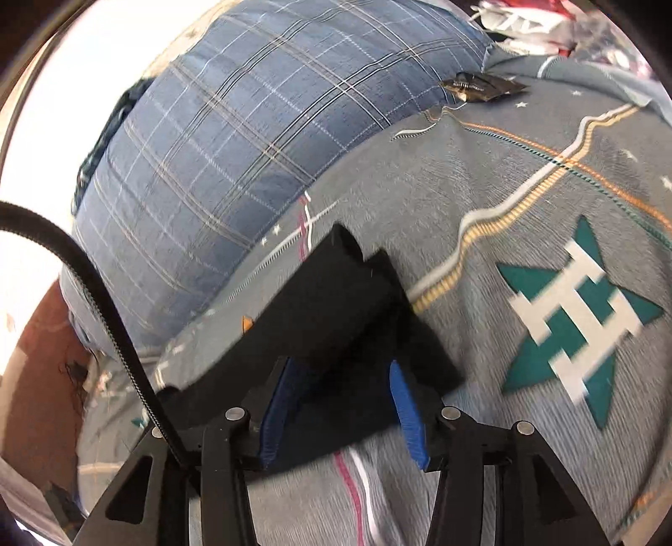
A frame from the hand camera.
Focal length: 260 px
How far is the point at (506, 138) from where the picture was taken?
15.9 cm.
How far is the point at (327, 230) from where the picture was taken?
26.6 cm.
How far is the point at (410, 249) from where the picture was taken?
17.0 cm.
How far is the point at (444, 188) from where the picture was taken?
17.7 cm.
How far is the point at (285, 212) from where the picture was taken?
40.7 cm.
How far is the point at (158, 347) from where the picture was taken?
52.6 cm.
